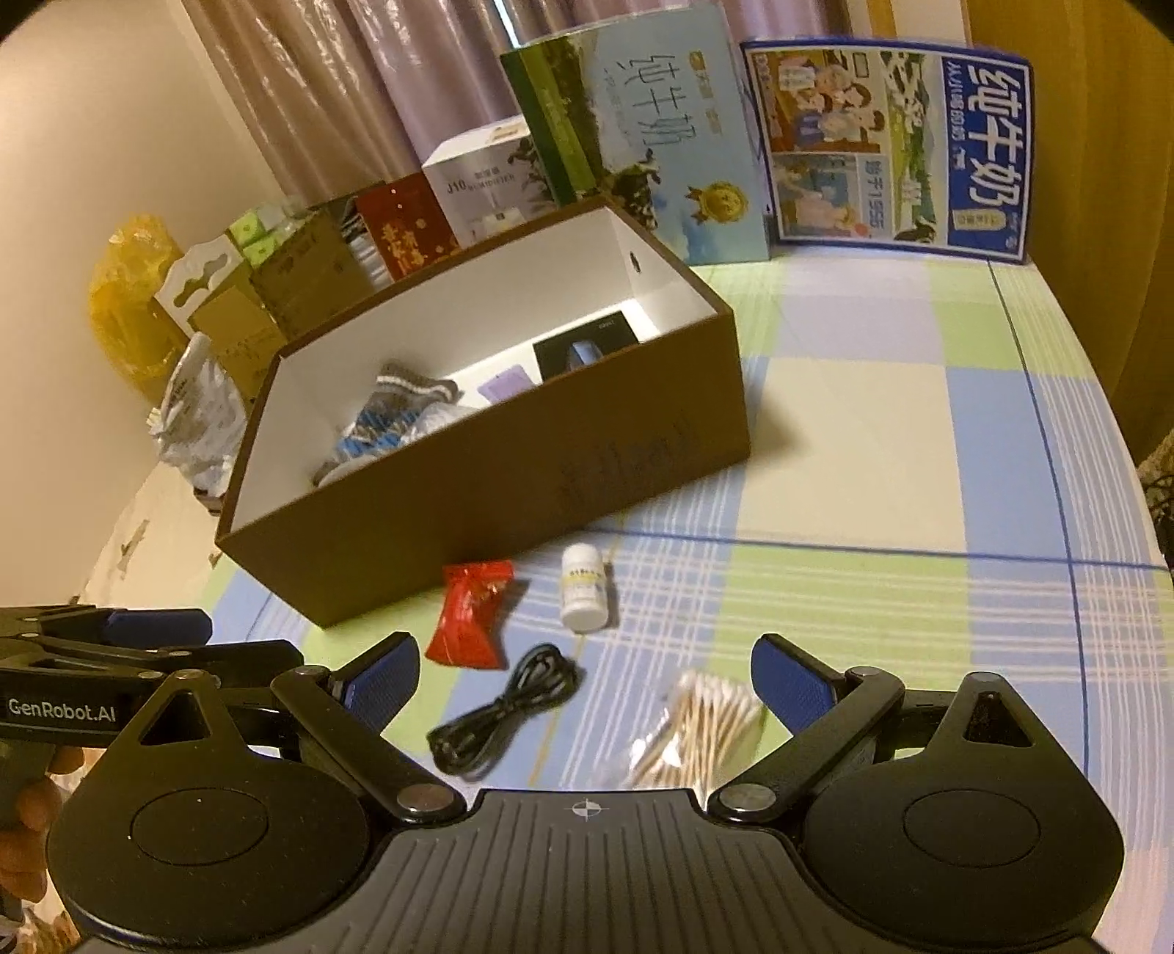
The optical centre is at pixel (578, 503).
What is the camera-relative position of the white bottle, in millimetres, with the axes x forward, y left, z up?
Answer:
310, 1, -42
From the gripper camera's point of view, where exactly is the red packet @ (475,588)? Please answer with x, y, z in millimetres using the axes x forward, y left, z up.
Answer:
330, 69, -50
